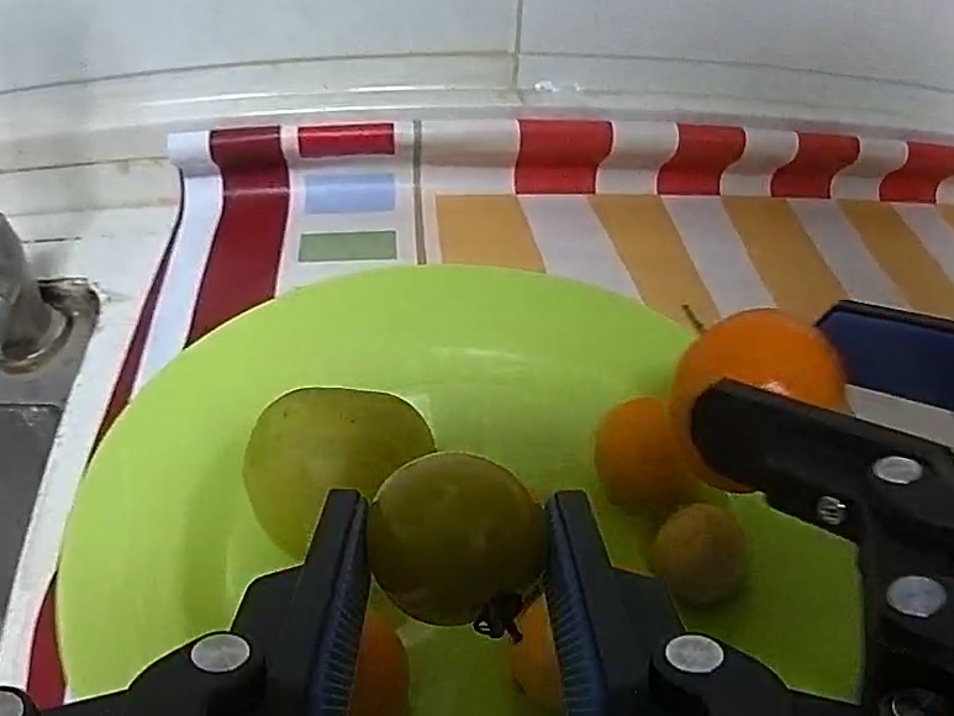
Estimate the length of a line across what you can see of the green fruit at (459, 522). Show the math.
Physical size ~ 2.7 cm
Edge pixels: (442, 626), (471, 455)
Apparent size = sqrt((471 - 442)**2 + (626 - 455)**2) = 173 px
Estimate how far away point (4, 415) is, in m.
0.27
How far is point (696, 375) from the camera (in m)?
0.15
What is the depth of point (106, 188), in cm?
33.4
